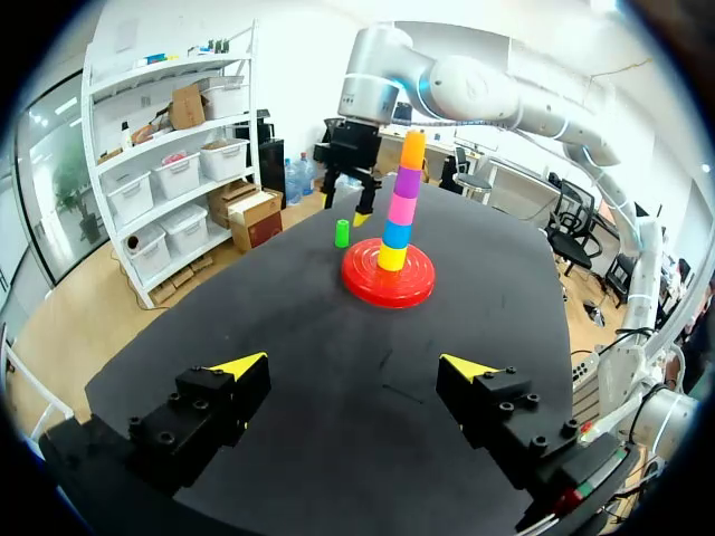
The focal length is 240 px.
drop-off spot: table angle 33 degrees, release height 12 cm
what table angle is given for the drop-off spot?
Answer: the table angle given is 33 degrees.
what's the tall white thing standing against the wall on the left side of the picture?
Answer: it's a white shelving unit holding bins and boxes.
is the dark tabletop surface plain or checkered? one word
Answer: plain
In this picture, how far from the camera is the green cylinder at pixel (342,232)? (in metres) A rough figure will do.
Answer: about 0.48 meters
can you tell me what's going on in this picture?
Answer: a wrist camera looks over a dark table where a stack of colorful pieces stands on a round red base next to a small green cylinder, with another robot arm reaching in and shelves and chairs in the background.
